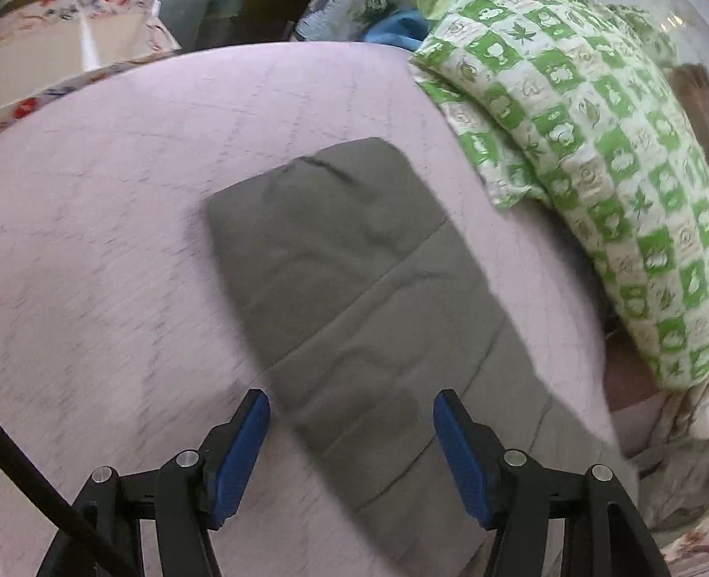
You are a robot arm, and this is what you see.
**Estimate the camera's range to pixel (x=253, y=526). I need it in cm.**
9.7 centimeters

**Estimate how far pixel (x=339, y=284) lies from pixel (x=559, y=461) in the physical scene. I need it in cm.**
24.7 centimeters

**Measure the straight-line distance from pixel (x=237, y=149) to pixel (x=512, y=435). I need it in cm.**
25.8 centimeters

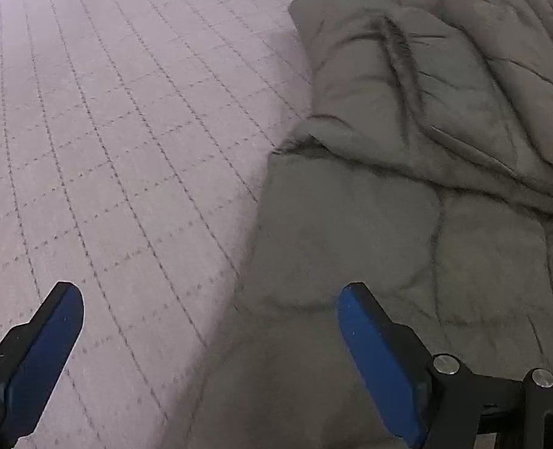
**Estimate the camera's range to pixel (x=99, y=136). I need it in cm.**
23.8 centimeters

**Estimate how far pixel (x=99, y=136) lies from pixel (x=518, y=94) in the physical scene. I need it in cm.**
28.2 centimeters

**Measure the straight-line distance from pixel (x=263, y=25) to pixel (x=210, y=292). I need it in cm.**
27.5 centimeters

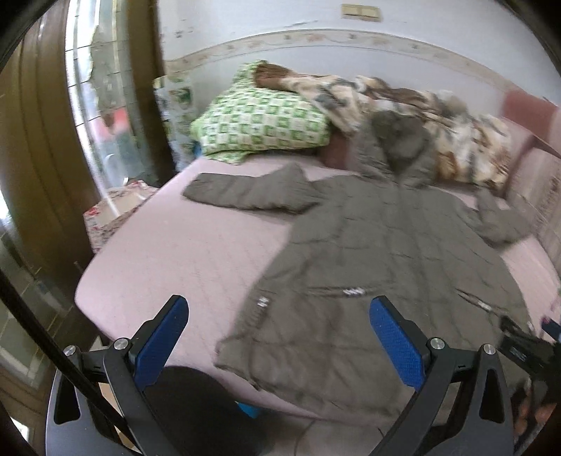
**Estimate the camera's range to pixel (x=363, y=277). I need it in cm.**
32.6 centimeters

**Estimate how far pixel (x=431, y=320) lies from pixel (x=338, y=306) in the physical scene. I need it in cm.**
15.7 centimeters

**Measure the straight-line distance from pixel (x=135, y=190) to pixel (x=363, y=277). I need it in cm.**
85.2 centimeters

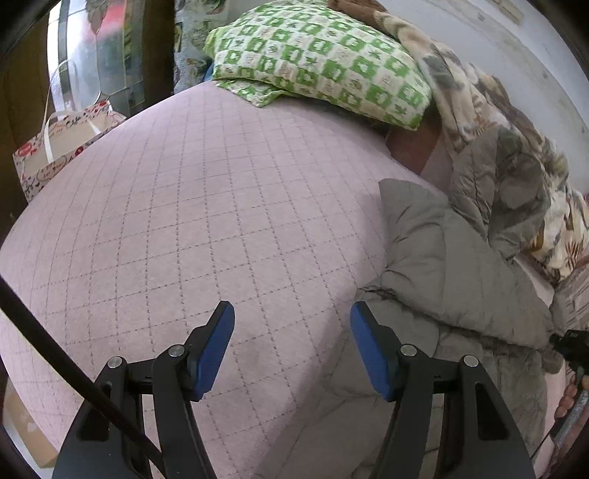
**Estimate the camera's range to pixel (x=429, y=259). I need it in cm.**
20.4 centimeters

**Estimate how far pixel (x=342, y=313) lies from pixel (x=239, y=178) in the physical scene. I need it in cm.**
21.2 centimeters

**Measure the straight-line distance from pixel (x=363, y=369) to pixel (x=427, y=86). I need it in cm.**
47.4 centimeters

